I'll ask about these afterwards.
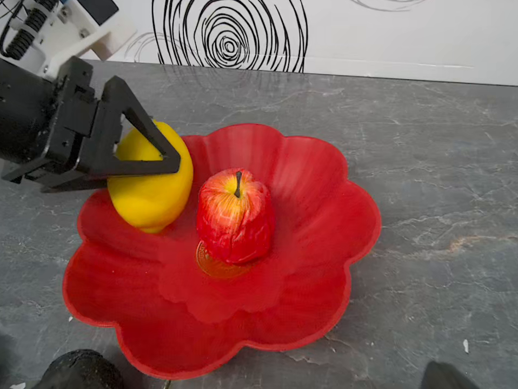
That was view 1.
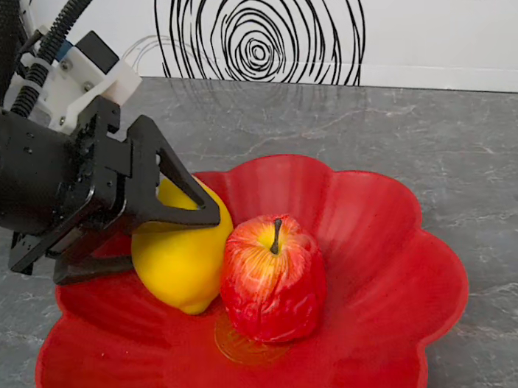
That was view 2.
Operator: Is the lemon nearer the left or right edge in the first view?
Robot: left
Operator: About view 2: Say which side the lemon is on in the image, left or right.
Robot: left
